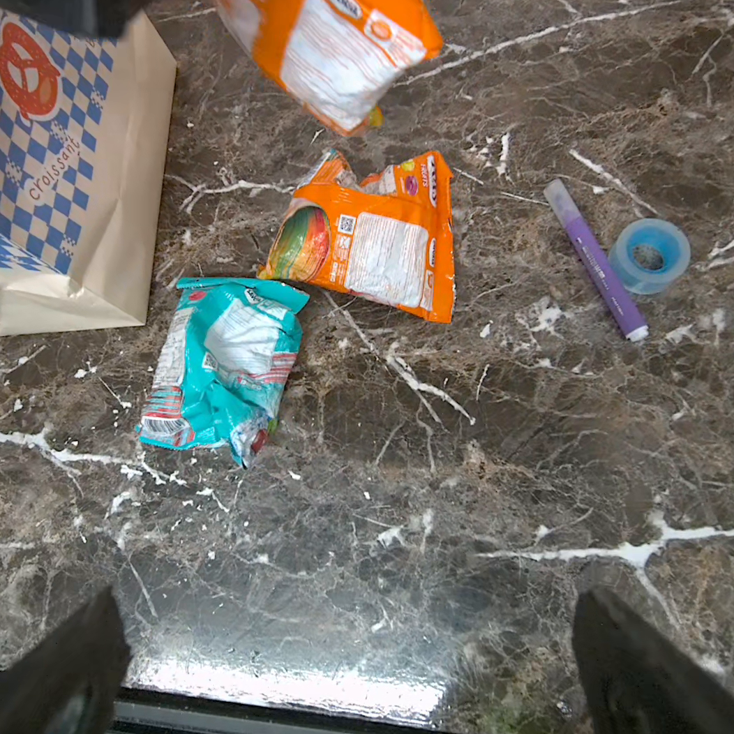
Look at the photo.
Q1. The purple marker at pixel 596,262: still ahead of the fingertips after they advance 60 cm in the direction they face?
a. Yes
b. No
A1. b.

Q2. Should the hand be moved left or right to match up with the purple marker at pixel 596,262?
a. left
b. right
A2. b.

